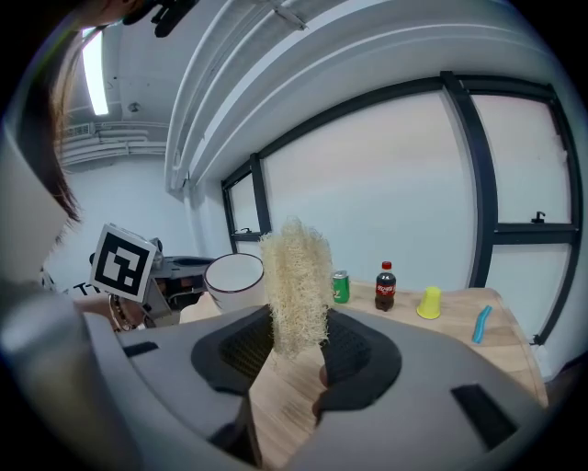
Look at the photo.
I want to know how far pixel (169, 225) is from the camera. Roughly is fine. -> ~182 cm
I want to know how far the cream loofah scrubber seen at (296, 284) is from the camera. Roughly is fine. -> ~10 cm
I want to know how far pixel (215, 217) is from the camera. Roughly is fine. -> ~185 cm
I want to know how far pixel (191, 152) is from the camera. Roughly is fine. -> ~117 cm
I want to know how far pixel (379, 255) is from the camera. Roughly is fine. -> ~80 cm
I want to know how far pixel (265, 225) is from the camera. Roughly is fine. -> ~140 cm
